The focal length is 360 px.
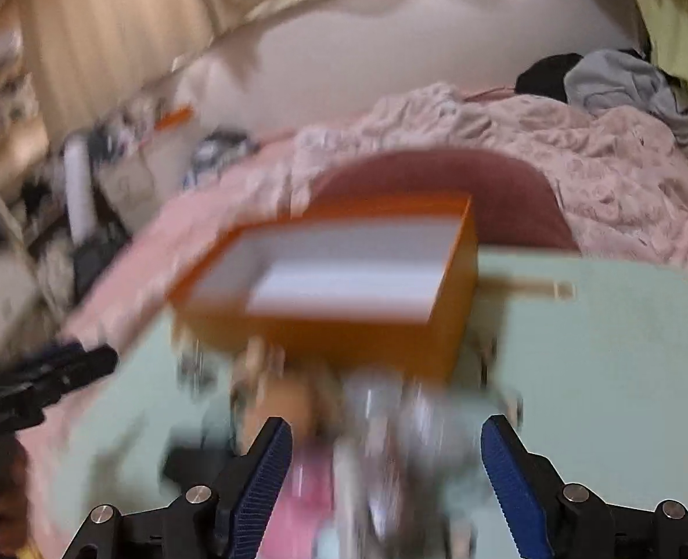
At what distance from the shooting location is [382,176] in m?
0.364

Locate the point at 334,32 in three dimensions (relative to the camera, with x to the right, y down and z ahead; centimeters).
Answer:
(-6.6, -93.3, 111.2)

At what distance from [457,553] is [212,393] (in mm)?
226

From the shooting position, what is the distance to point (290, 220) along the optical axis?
351 mm

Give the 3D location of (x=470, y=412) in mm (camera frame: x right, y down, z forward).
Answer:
(74, 78, 191)

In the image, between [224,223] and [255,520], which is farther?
[224,223]

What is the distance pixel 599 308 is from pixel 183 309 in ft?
1.080

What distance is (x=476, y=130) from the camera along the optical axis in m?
0.759

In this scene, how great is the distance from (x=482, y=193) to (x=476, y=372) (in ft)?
0.585

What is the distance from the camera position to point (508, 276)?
0.275 meters

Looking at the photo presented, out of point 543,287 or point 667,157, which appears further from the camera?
point 667,157

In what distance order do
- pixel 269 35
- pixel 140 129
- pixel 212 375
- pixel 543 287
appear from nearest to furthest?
pixel 543 287
pixel 212 375
pixel 269 35
pixel 140 129

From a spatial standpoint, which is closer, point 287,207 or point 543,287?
point 543,287

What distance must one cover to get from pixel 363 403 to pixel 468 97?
3.935ft

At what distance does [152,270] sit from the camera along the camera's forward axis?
2.970ft

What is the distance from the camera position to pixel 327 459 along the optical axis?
0.182 metres

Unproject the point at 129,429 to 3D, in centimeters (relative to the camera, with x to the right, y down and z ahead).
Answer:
(-21.0, 13.2, 27.3)

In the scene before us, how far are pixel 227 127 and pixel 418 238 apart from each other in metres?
1.511

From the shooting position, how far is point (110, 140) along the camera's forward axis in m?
1.654

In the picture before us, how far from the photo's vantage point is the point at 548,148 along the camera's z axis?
1.800 feet

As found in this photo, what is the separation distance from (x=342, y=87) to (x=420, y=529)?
1.419m

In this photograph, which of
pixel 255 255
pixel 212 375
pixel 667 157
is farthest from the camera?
pixel 667 157

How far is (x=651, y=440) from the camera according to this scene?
128mm
